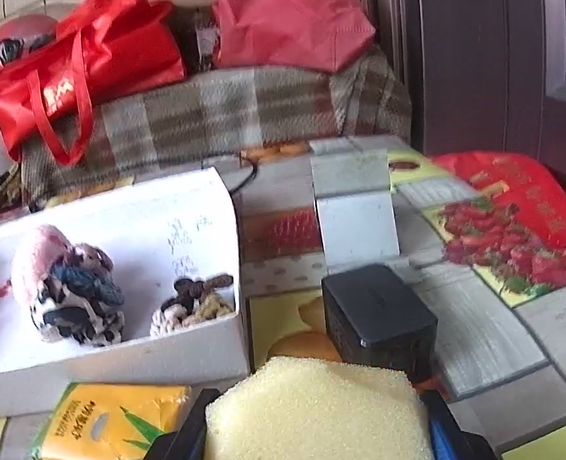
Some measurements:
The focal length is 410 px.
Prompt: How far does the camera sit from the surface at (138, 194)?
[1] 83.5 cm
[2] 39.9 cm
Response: [2]

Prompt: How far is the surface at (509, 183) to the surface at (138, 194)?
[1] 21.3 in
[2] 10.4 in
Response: [1]

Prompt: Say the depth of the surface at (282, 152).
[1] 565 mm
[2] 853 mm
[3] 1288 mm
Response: [1]

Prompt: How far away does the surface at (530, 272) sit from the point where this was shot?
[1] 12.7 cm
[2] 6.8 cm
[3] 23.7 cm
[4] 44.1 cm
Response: [3]

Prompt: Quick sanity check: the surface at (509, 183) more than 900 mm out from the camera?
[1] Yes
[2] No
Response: [2]

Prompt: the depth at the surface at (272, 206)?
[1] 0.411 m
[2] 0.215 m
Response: [1]

